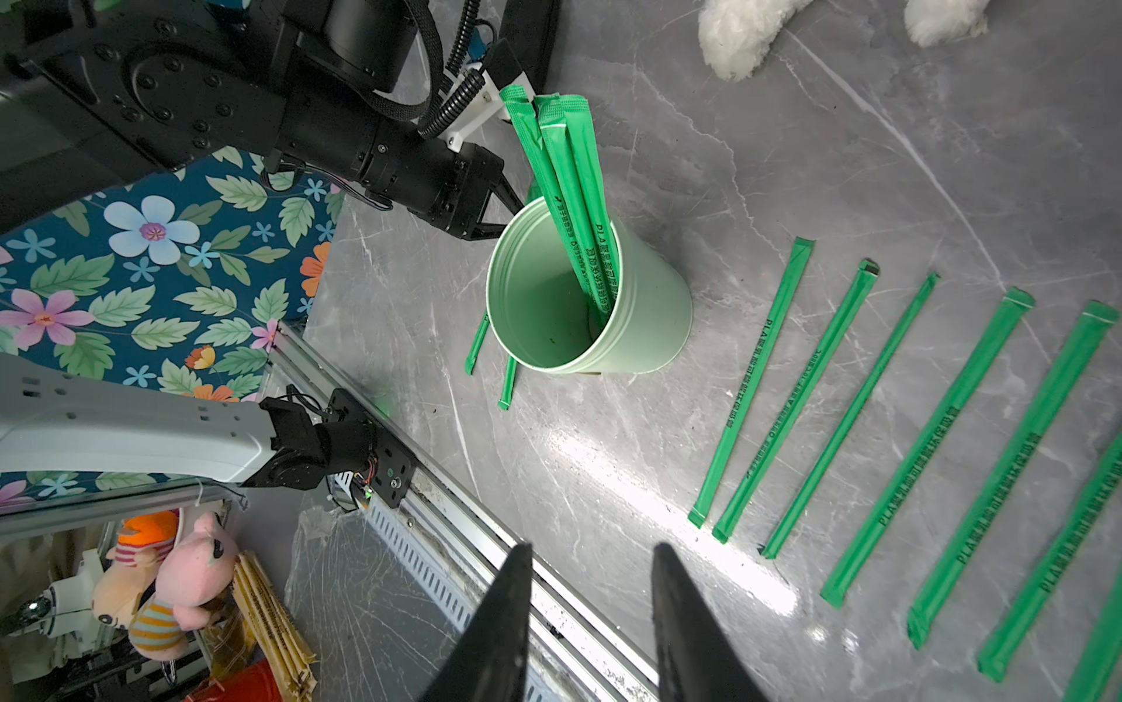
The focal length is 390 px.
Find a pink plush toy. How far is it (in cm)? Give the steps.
Pixel: (196, 571)
Opposite edges: (158, 574), (208, 600)
Apparent span = sqrt((208 - 158)^2 + (600 - 574)^2) = 56 px
Actual span: about 8.7 cm
Depth = focal length * actual span / apparent span = 390 * 8.7 / 56 = 60.6 cm
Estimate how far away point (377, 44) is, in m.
0.233
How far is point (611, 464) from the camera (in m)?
0.382
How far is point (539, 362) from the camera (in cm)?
27.1
